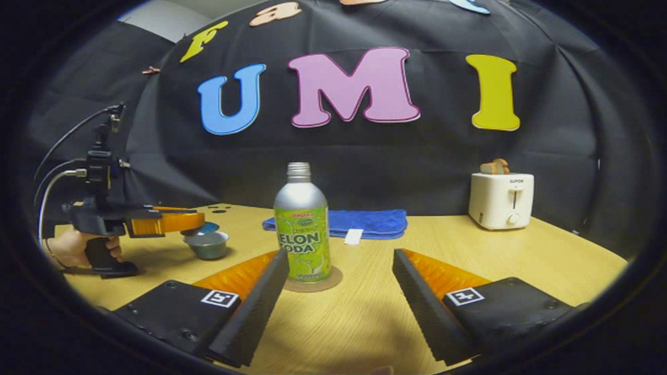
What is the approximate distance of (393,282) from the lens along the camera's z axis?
24.0cm

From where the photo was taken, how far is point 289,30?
19.92 inches

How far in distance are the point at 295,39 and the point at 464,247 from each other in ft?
2.517

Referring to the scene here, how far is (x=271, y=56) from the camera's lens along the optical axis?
53.9 centimetres

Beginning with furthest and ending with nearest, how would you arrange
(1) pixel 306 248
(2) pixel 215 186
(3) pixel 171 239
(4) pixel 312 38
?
1. (2) pixel 215 186
2. (4) pixel 312 38
3. (3) pixel 171 239
4. (1) pixel 306 248

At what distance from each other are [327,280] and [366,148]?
401 millimetres

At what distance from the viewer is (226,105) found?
0.599 m

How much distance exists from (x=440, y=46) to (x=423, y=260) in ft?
2.045

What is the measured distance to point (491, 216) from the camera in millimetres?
357

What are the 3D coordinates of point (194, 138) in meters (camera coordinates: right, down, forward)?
(-0.522, -0.197, 0.656)

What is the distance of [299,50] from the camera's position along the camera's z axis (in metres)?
0.517

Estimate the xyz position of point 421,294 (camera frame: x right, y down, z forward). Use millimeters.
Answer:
(44, 63, 90)

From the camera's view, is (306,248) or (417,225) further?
(417,225)

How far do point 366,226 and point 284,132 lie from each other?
38.1 cm

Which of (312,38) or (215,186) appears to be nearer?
(312,38)

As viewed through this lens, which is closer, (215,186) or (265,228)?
(265,228)

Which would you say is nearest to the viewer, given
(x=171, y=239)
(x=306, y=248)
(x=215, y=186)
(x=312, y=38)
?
(x=306, y=248)

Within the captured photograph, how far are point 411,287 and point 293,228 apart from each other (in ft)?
0.509

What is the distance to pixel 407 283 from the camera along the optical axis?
0.371 feet

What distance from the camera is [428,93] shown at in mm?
464

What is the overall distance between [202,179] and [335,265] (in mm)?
653

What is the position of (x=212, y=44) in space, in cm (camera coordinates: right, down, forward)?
(-49.0, -63.1, 55.3)

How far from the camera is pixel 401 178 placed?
546 mm
